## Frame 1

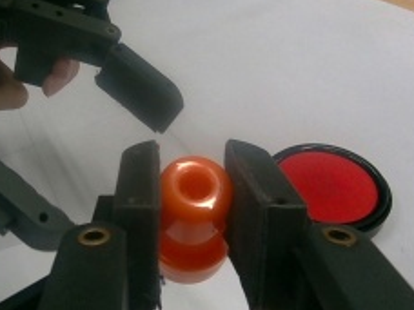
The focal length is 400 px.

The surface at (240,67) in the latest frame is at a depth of 34.9 centimetres.
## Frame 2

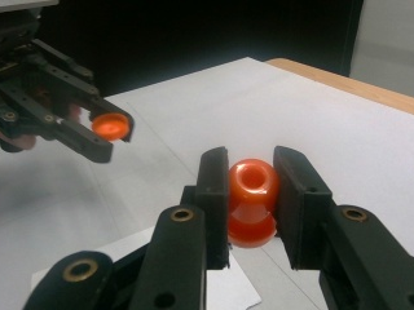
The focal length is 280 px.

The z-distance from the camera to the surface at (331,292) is 6.6 centimetres.
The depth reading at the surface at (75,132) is 20.4 centimetres.
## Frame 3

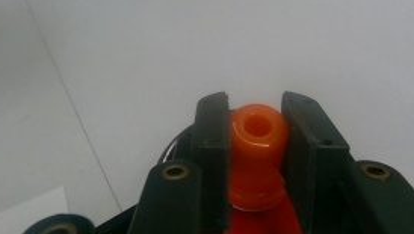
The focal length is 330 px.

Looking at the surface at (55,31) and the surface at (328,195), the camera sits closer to the surface at (328,195).
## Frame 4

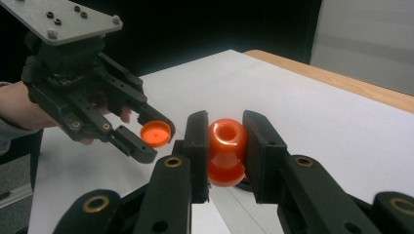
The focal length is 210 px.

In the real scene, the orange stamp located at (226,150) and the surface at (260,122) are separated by 1.9 centimetres, point to point.
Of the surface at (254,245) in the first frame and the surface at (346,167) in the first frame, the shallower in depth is the surface at (254,245) in the first frame.
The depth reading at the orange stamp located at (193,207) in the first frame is 9.0 centimetres.
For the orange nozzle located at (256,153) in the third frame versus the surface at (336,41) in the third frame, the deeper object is the surface at (336,41) in the third frame.
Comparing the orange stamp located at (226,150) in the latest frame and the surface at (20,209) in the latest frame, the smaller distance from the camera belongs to the orange stamp located at (226,150) in the latest frame.
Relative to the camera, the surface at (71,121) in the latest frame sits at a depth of 16.7 centimetres.
